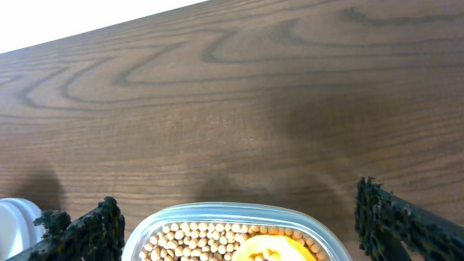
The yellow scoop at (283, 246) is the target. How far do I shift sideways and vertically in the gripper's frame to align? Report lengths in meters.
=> Move 0.036 meters to the right and 0.068 meters down.
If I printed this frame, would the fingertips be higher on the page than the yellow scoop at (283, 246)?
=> Yes.
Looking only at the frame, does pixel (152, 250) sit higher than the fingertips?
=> No.
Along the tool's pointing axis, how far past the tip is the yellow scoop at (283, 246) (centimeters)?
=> Close to 4.1 centimeters.
